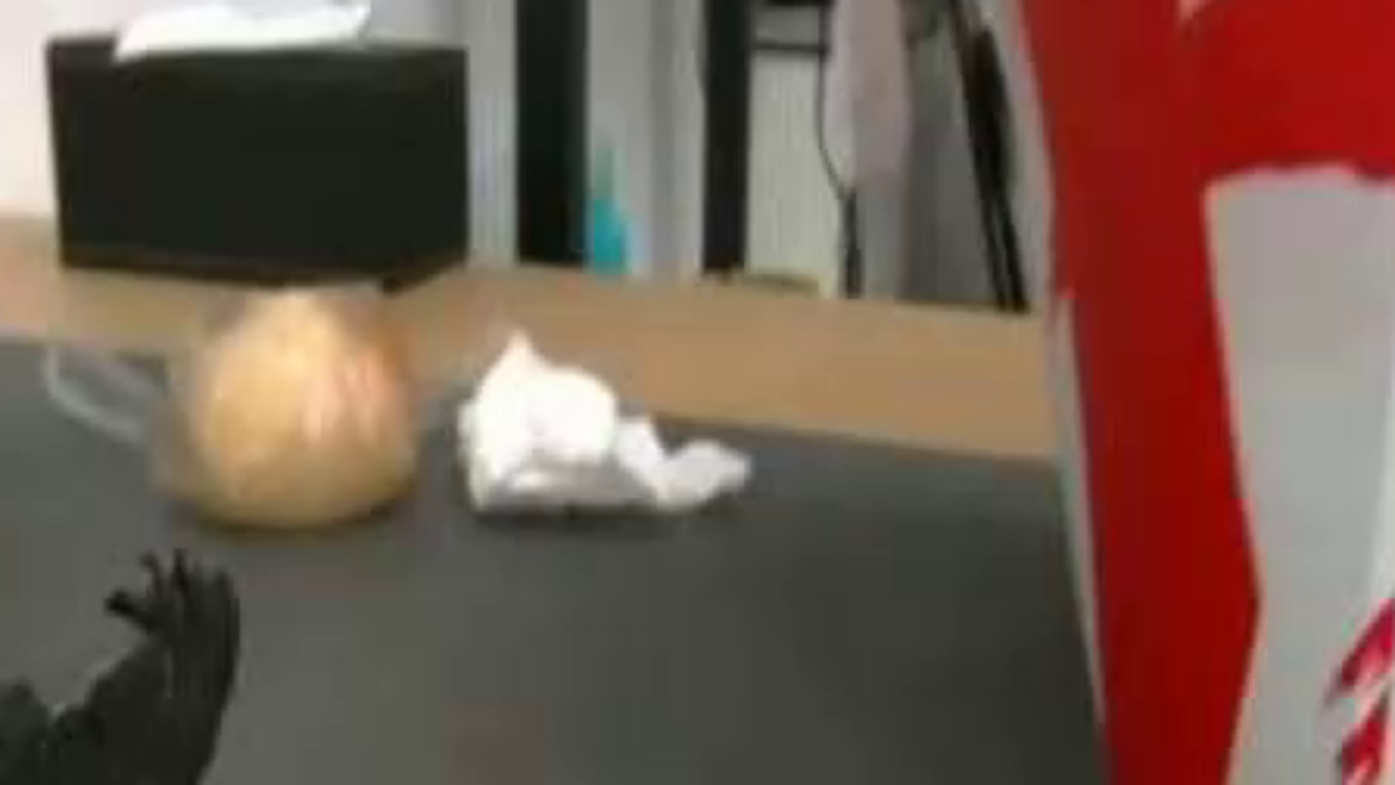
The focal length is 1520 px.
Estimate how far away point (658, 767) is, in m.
0.384
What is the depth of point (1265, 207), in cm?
22.1
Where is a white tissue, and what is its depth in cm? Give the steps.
Location: (552, 447)
Edges: (465, 404), (664, 512)
Size in the image = sqrt((664 - 465)^2 + (512 - 404)^2) = 226 px
Actual size: about 7.9 cm
Depth = focal length * actual size / size in the image = 1520 * 7.9 / 226 = 53.1 cm
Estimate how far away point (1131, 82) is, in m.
0.243
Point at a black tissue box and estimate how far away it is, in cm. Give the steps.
Location: (281, 166)
Edges: (55, 157), (469, 166)
Size in the image = sqrt((469 - 55)^2 + (166 - 157)^2) = 414 px
Actual size: about 22.5 cm
Depth = focal length * actual size / size in the image = 1520 * 22.5 / 414 = 82.6 cm
